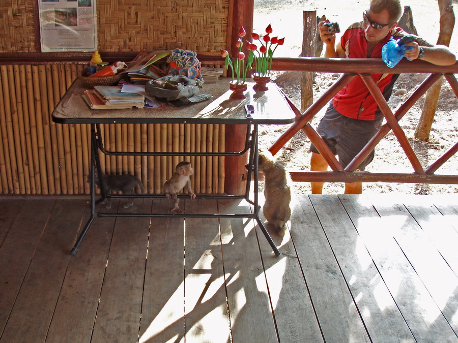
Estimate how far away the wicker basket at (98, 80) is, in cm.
291.8
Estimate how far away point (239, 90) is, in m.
2.881
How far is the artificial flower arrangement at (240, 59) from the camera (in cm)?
289.5
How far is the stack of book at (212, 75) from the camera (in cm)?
322.5
